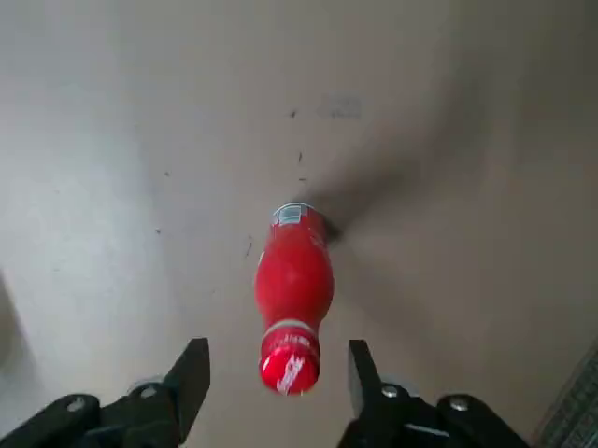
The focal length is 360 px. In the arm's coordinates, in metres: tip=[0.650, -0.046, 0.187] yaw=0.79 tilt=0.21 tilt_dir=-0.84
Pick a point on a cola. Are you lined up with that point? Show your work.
Cola: pixel (294, 281)
Going straight down, the gripper lands at: (280, 348)
Error right in the image ~ 0.006 m
Error up in the image ~ 0.011 m
Image right, in the arm's axes = (cos(yaw), sin(yaw)) = (cos(0.79), sin(0.79)) = (0.704, 0.710)
Image up, in the arm's axes = (-sin(yaw), cos(yaw)) = (-0.710, 0.704)
Move = error right * image right + error up * image up = 0.006 * (0.704, 0.710) + 0.011 * (-0.710, 0.704) = (-0.004, 0.012) m
New position = tip + move = (0.650, -0.046) + (-0.004, 0.012) = (0.646, -0.034) m
Distance to move = sqrt((-0.004)**2 + 0.012**2) = 0.013 m
Lined up (within 0.02 m)? 0.013 < 0.02, so yes
